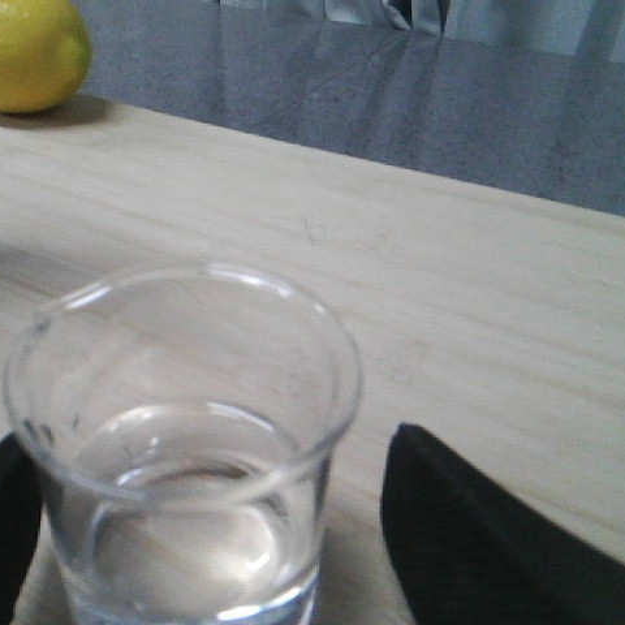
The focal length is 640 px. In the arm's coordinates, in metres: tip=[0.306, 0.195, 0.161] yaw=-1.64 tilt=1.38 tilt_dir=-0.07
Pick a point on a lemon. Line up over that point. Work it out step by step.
Lemon: at (16, 55)
Where the gripper would land: (227, 531)
Error right in the image: about -0.089 m
Error up in the image: about 0.229 m
Image right, in the arm's axes = (cos(yaw), sin(yaw)) = (cos(-1.64), sin(-1.64)) = (-0.069, -0.998)
Image up, in the arm's axes = (-sin(yaw), cos(yaw)) = (0.998, -0.069)
Move = error right * image right + error up * image up = -0.089 * (-0.069, -0.998) + 0.229 * (0.998, -0.069) = (0.235, 0.073) m
Target = tip + move = (0.306, 0.195) + (0.235, 0.073) = (0.541, 0.268) m
Distance to move = sqrt(0.235^2 + 0.073^2) = 0.246 m
Already lined up (within 0.02 m)? 0.246 >= 0.02, so no
